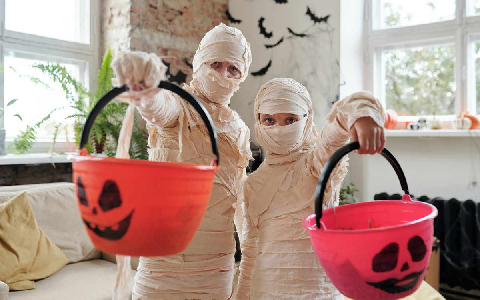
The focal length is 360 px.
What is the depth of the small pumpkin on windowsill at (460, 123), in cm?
278.7
